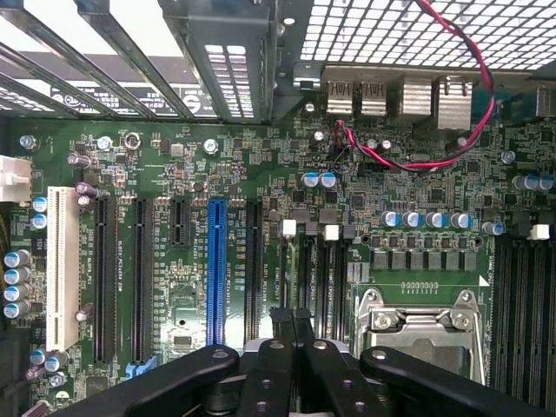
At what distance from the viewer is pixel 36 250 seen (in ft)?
0.606

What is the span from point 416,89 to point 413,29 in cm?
4.6

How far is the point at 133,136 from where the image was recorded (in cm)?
18.9

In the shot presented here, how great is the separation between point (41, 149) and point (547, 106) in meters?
0.270

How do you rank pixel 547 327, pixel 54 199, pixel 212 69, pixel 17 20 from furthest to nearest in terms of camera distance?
pixel 547 327 > pixel 54 199 > pixel 212 69 > pixel 17 20

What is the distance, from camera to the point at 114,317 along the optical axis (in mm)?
190

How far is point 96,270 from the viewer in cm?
18.4

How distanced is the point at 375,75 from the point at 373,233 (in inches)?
3.33

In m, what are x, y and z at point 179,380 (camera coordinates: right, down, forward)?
(-0.025, 0.042, 0.085)

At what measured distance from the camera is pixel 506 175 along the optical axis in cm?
19.8

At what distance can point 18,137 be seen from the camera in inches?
7.36

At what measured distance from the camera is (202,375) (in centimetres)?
8.9

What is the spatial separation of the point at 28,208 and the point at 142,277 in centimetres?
7.5

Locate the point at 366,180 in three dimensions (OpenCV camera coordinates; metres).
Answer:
(0.051, -0.018, 0.195)

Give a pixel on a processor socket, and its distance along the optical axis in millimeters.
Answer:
(422, 321), 192 millimeters

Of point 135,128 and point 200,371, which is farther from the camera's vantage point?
point 135,128

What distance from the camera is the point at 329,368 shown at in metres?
0.092

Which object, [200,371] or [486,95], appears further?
[486,95]
